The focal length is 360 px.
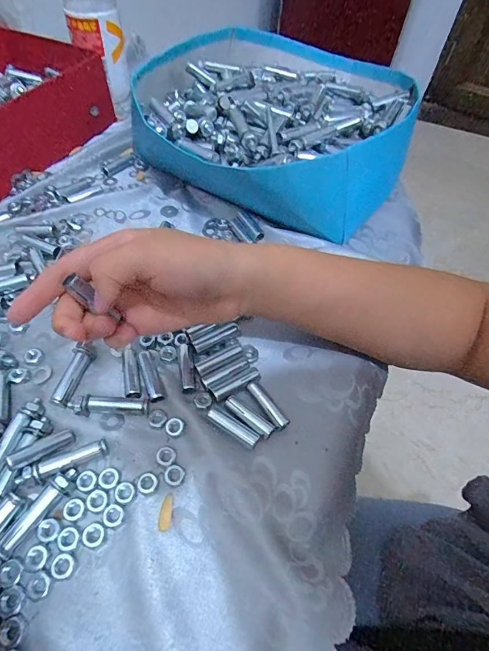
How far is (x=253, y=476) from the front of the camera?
0.782 ft

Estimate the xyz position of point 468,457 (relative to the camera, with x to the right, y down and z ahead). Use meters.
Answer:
(0.617, 0.365, 1.023)

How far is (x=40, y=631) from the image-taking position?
0.614 ft

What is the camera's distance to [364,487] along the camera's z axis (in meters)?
0.977

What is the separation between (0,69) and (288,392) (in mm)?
563

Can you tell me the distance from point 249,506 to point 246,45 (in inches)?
21.17

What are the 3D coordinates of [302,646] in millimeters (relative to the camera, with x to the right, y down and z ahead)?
(31, 173, 194)

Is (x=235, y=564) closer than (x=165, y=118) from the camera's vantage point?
Yes

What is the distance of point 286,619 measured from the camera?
0.652 feet

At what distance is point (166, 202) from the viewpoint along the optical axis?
15.80 inches

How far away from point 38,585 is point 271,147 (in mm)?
360

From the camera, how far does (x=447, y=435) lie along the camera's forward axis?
3.443 feet

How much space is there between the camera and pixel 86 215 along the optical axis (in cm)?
38.0

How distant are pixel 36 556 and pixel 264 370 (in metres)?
0.187

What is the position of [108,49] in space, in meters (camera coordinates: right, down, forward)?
(-0.175, -0.354, 0.469)

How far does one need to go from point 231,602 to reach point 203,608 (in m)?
0.016

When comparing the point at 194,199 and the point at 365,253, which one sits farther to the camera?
the point at 194,199

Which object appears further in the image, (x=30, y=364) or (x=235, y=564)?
(x=30, y=364)

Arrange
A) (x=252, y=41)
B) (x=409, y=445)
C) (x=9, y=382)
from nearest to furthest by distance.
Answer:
(x=9, y=382) < (x=252, y=41) < (x=409, y=445)

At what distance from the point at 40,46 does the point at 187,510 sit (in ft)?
1.876

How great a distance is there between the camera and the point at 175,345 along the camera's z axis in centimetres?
29.1

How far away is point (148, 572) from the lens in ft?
0.677

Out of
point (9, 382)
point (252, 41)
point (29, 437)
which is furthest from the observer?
point (252, 41)
